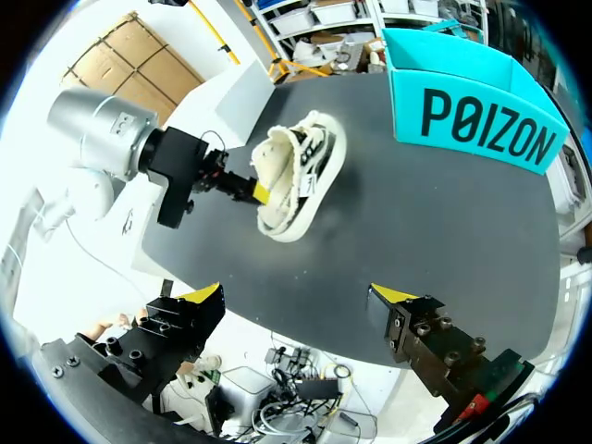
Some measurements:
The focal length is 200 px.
**quick q: the spot at (230, 234) under 22 centimetres from the cam? Write 1 for yes and 0 for no.**
0

**Estimate the distance from the camera to the spot at (205, 318).**
Around 8.2 centimetres.

**whether the spot at (404, 348) is farther from the viewer than the spot at (317, 351)
Write 1 for yes and 0 for no.**
0

**In terms of distance from the camera, does the spot at (361, 201) exceed the spot at (193, 306)? Write 1 for yes and 0 for no.**
1

**How far is the spot at (180, 307) from where the picture was taken?**
Around 6.8 centimetres.

**What's the distance between the spot at (180, 307) and the spot at (205, 318)?**
Around 1.8 centimetres.

